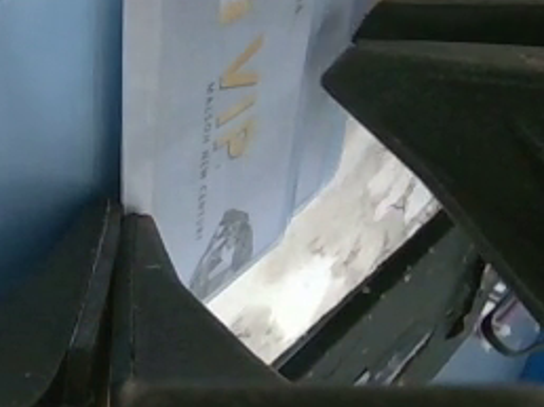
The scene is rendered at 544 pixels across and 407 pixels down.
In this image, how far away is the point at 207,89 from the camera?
15.0 cm

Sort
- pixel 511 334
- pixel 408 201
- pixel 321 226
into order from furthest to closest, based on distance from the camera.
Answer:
pixel 511 334 > pixel 408 201 > pixel 321 226

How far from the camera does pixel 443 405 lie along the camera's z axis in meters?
0.036

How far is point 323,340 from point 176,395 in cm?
30.3

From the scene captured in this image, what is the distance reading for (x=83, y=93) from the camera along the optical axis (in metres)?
0.125

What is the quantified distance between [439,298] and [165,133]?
31.6 cm

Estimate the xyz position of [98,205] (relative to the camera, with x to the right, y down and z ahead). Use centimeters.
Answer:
(-3.0, 0.0, 14.1)

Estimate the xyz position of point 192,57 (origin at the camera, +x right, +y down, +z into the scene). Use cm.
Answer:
(-1.4, -2.5, 14.1)

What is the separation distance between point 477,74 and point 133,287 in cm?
8.0

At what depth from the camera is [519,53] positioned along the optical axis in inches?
6.07

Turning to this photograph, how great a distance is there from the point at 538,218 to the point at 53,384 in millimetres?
114

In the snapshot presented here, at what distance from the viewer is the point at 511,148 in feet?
0.519

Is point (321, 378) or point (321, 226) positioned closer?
point (321, 226)

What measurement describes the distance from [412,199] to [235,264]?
147 mm

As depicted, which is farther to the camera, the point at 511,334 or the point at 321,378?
the point at 511,334

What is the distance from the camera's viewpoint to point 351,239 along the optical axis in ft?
0.938

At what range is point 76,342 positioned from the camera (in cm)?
8.6

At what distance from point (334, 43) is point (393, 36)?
0.042 feet

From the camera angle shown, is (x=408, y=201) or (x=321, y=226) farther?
(x=408, y=201)

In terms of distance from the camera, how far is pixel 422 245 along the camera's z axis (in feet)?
1.290

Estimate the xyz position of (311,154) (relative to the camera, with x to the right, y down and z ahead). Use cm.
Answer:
(0.9, -1.2, 20.4)

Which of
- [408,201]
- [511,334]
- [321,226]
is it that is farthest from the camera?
[511,334]

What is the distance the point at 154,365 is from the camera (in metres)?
0.081
